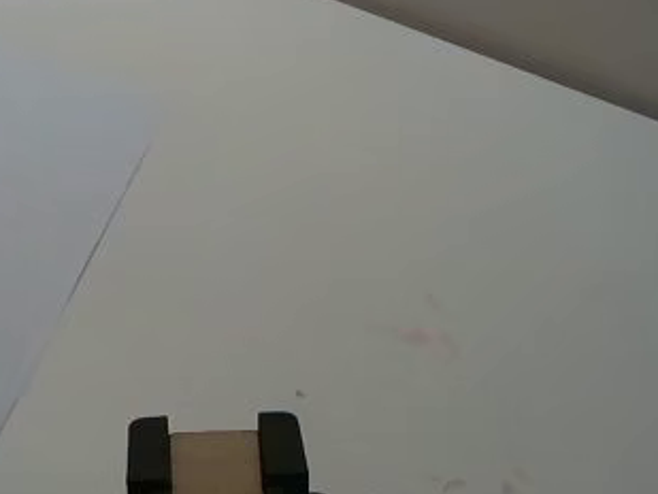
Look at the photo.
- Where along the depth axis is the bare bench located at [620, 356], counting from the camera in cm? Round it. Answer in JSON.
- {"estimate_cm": 31}
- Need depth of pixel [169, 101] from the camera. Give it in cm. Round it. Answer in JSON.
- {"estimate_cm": 31}
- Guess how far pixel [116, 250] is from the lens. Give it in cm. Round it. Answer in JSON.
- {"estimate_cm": 26}
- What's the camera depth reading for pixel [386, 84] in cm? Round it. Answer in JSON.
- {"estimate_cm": 37}
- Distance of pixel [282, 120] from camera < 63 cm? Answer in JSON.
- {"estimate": true}
